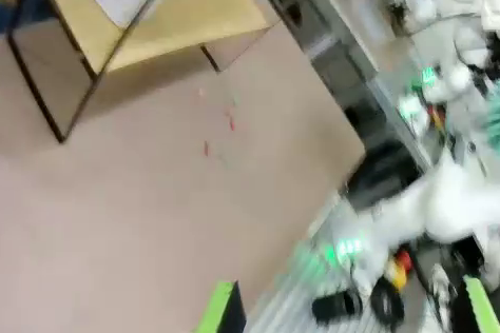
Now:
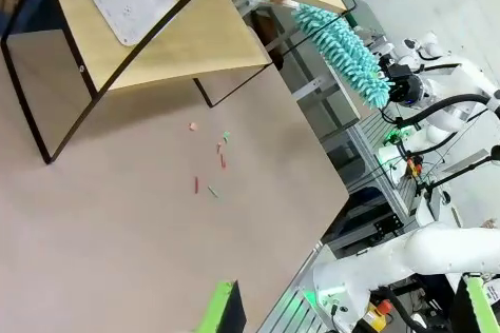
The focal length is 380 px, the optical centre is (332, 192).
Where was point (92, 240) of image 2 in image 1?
[106, 211]
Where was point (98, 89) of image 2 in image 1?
[97, 72]
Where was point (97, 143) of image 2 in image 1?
[107, 120]
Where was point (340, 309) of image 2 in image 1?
[358, 267]
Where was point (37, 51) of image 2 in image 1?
[42, 39]
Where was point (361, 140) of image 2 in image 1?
[381, 93]
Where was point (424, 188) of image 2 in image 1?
[447, 138]
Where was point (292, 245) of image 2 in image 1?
[306, 202]
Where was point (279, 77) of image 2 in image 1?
[289, 36]
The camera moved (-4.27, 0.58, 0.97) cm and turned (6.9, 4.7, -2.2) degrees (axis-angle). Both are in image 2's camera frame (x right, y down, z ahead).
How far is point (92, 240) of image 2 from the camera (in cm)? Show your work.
Match in image 1: (106, 211)
Lens distortion: too large to triangulate
Depth by eye ≈ 43.1 cm
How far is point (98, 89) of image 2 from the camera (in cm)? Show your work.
Match in image 1: (97, 72)
Lens distortion: too large to triangulate
Depth by eye ≈ 33.6 cm
